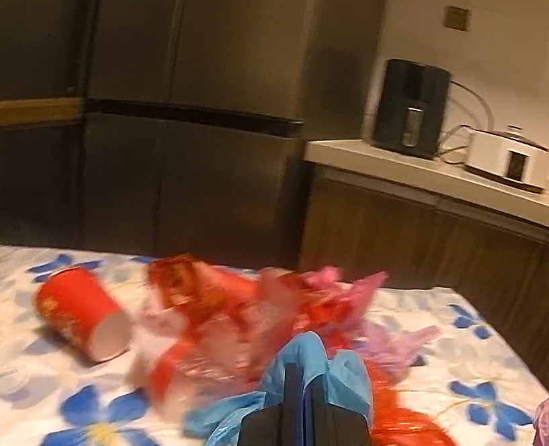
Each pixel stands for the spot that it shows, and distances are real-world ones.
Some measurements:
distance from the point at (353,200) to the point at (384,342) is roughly 69 centimetres
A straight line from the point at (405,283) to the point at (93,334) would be 86 centimetres long.
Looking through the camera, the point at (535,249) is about 86 centimetres away.
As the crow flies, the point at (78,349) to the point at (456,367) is 41 centimetres.
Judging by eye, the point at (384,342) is 38 centimetres from the camera.
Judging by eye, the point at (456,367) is 44 centimetres from the camera.
